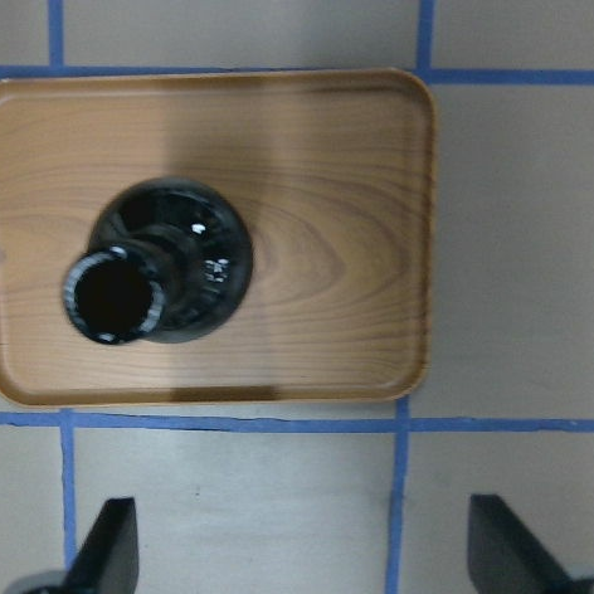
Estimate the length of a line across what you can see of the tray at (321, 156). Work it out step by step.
True size ≈ 22.4 cm
Edges: (199, 75), (207, 402)
Apparent size = sqrt((207 - 199)^2 + (402 - 75)^2) = 327 px
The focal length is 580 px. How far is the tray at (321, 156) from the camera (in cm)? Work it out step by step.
Depth = focal length * true size / apparent size = 580 * 22.4 / 327 = 39.7 cm
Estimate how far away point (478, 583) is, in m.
0.143
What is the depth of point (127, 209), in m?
0.293
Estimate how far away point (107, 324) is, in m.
0.227
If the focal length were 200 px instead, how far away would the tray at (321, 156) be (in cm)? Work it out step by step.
Depth = focal length * true size / apparent size = 200 * 22.4 / 327 = 13.7 cm
